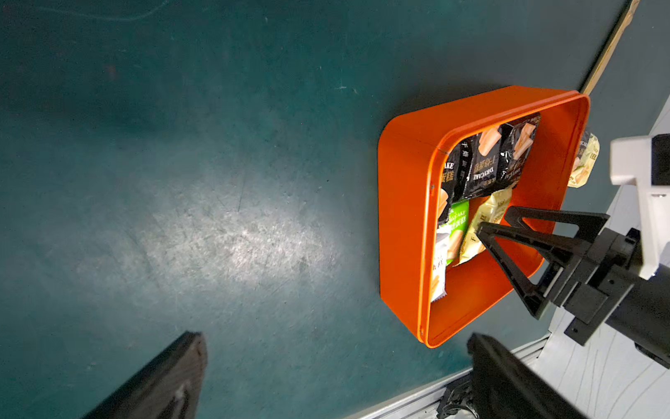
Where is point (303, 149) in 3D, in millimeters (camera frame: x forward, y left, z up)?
(179, 20, 37)

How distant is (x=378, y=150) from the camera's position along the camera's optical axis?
0.205m

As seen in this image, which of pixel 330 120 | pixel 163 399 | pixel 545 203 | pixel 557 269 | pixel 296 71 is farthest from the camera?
pixel 545 203

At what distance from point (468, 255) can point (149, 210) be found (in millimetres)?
285

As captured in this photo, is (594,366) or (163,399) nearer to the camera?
(163,399)

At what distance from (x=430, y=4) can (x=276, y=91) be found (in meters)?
0.122

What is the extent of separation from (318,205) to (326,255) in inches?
1.70

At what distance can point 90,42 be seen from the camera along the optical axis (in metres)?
0.114

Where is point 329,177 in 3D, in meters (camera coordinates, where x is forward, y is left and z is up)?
(0.197, 0.004, 0.021)

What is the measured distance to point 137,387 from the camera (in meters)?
0.073

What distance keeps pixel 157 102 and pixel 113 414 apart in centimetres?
11.8

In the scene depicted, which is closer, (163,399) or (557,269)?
(163,399)

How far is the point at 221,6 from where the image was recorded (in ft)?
0.424

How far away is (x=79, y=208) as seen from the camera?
0.440 feet

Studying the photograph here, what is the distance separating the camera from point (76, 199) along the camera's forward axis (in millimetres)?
132

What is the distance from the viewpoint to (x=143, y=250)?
0.156 m

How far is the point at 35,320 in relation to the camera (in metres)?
0.144

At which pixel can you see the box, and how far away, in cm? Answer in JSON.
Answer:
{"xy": [404, 211], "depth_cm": 19.8}
